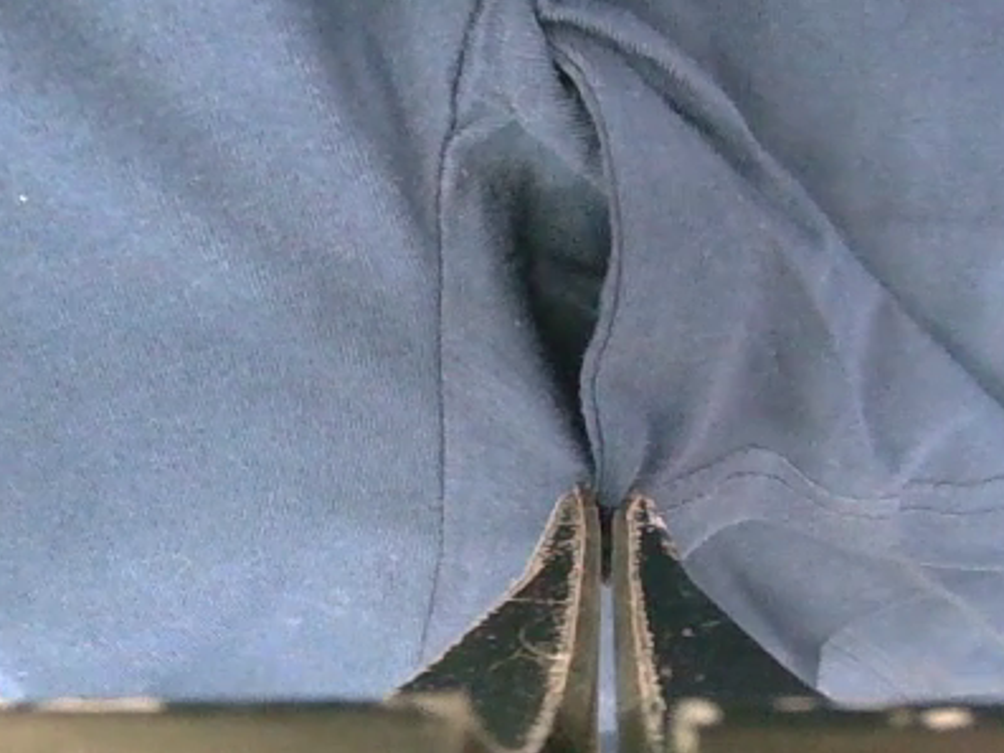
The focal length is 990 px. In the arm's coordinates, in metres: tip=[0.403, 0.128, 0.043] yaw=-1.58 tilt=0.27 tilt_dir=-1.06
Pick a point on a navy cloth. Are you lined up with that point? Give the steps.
Navy cloth: pixel (898, 173)
Spot straight below the gripper: (576, 414)
Error right in the picture ≈ 0.055 m
Error up in the picture ≈ 0.035 m
Picture right, in the arm's axes = (cos(yaw), sin(yaw)) = (cos(-1.58), sin(-1.58)) = (-0.009, -1.000)
Picture up, in the arm's axes = (-sin(yaw), cos(yaw)) = (1.000, -0.009)
Move = error right × picture right + error up × picture up = 0.055 × (-0.009, -1.000) + 0.035 × (1.000, -0.009) = (0.035, -0.055) m
Goal = tip + move = (0.403, 0.128) + (0.035, -0.055) = (0.438, 0.073) m
Distance to move = √(0.035² + (-0.055)²) = 0.065 m
Lined up (within 0.02 m)? 0.065 ≥ 0.02, so no
